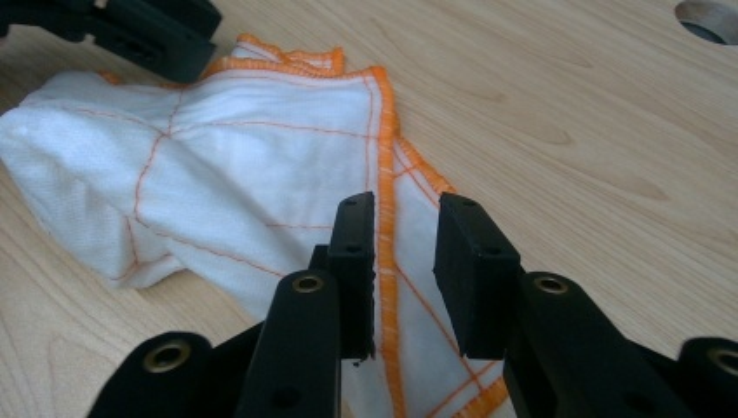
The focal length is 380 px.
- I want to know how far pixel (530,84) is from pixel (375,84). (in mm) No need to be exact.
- About 93 millimeters.
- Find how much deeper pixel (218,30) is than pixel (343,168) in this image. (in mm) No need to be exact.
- About 57 millimeters.
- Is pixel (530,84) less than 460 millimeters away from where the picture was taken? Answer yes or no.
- Yes.
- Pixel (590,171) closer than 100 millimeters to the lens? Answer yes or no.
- No.
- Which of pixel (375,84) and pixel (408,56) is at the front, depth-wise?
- Pixel (375,84).
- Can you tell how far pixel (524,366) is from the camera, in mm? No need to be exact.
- About 70 millimeters.
